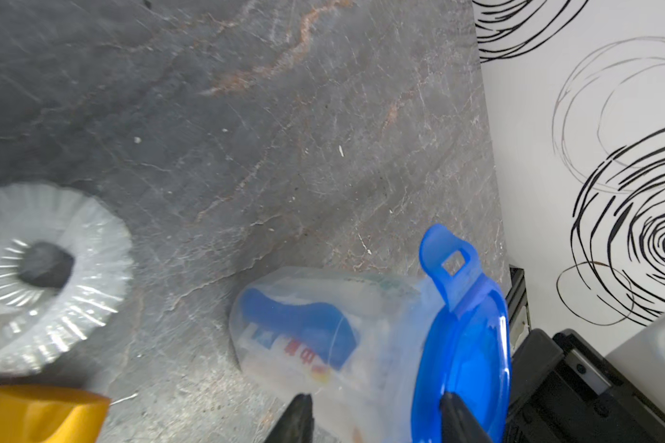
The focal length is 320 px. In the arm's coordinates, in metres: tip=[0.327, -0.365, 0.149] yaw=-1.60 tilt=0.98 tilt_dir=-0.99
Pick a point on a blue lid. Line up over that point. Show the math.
Blue lid: pixel (453, 346)
Where the gripper would land: (187, 321)
Error right in the picture: about 0.024 m
Error up in the picture: about 0.013 m, after correcting for the viewing angle (in raw pixels, the point is below the landing spot)
Picture right, in the arm's axes = (cos(yaw), sin(yaw)) = (cos(-1.60), sin(-1.60)) = (-0.029, -1.000)
Picture up, in the arm's axes = (-sin(yaw), cos(yaw)) = (1.000, -0.029)
Move = error right * picture right + error up * picture up = 0.024 * (-0.029, -1.000) + 0.013 * (1.000, -0.029) = (0.012, -0.024) m
Goal = tip + move = (0.327, -0.365) + (0.012, -0.024) = (0.339, -0.389) m
Length of the move = sqrt(0.012^2 + (-0.024)^2) = 0.027 m
Lined up to begin with (within 0.02 m)? 0.027 >= 0.02, so no
